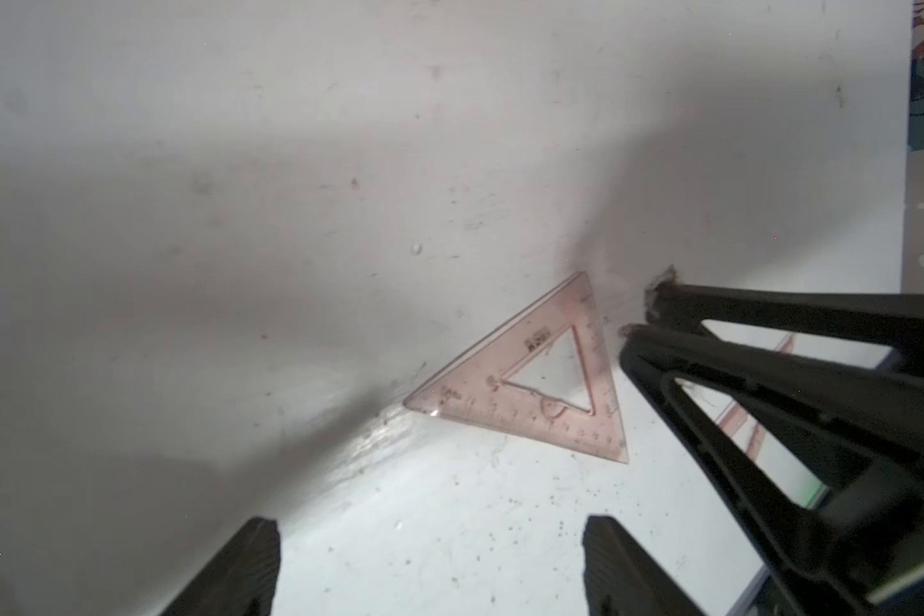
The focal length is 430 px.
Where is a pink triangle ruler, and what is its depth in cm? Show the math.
Position in the image: (523, 417)
Opposite edges: (514, 435), (551, 290)
Span in the image = √((551 - 514)² + (435 - 290)²) = 150 px
True span ≈ 5.0 cm
Distance from the camera = focal length × true span / span in the image = 430 × 5.0 / 150 = 14.3 cm
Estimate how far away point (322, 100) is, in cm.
10.5
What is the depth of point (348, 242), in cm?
11.2
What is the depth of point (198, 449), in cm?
9.8
